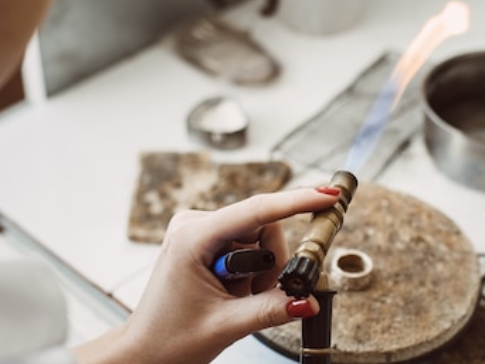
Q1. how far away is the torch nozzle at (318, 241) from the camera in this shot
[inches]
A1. The torch nozzle at (318, 241) has a depth from the camera of 38.2 inches.

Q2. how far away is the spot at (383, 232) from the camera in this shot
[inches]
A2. The spot at (383, 232) has a depth from the camera of 47.3 inches.

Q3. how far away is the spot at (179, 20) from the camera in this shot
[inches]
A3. The spot at (179, 20) has a depth from the camera of 59.5 inches.

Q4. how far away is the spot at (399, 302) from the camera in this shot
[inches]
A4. The spot at (399, 302) has a depth from the camera of 45.2 inches.

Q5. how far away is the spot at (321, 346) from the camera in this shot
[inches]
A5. The spot at (321, 346) has a depth from the camera of 39.8 inches.

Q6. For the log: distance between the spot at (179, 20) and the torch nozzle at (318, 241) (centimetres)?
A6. The distance from the spot at (179, 20) to the torch nozzle at (318, 241) is 58.5 centimetres.

